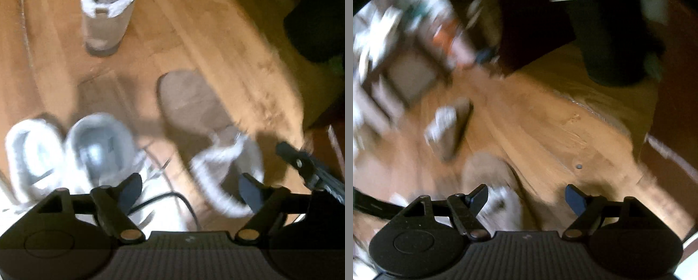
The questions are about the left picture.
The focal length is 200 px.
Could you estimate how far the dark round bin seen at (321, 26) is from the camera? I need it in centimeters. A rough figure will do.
Approximately 32 centimetres
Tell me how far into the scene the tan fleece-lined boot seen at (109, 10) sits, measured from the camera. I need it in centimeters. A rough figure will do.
Approximately 23 centimetres
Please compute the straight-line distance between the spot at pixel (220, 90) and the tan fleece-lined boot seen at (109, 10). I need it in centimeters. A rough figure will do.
Approximately 23 centimetres
